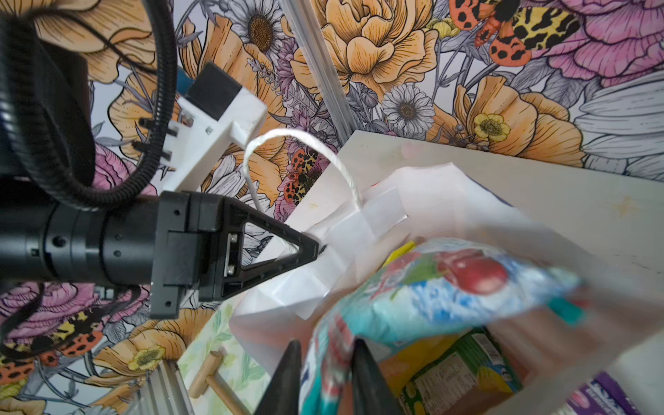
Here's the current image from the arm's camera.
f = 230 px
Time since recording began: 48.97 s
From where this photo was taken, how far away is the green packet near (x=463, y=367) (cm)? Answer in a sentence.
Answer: The camera is 25.7cm from the green packet near (x=463, y=367).
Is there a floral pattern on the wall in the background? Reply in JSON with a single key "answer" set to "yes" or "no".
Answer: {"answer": "yes"}
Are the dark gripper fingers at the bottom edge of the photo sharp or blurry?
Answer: Blurry
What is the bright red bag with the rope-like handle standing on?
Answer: The bag is white, not red.
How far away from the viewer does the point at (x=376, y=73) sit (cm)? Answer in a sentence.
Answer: The point at (x=376, y=73) sits about 49.7cm away.
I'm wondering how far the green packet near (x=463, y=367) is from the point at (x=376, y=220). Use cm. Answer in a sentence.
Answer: It comes to 19.3cm.
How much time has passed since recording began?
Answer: 48.97 s have passed since recording began.
